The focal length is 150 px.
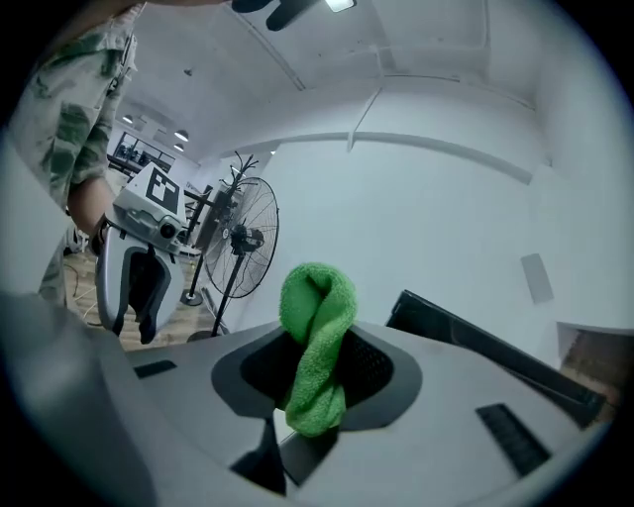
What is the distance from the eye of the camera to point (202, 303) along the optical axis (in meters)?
1.46

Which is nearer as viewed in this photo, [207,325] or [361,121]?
[361,121]

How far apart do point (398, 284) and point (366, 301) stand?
18.7 centimetres

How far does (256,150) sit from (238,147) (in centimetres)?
59.3

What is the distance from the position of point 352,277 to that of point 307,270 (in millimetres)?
760

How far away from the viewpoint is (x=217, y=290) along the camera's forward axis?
4.887ft

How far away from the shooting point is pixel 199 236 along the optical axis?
2.34 metres

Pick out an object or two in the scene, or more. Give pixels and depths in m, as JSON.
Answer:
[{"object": "cloth", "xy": [318, 307], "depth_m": 0.088}]

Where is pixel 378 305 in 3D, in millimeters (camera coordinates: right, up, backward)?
(303, -284, -699)

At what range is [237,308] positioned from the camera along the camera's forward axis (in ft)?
4.01

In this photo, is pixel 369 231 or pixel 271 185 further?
pixel 271 185

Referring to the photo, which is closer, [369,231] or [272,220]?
[369,231]

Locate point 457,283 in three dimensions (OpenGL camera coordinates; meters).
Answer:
(0.649, -0.162, -0.545)

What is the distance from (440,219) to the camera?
0.65 meters

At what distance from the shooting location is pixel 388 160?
2.854 ft

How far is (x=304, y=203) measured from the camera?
113.4 cm

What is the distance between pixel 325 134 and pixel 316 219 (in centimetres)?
87.3

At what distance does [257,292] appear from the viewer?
1.14 metres
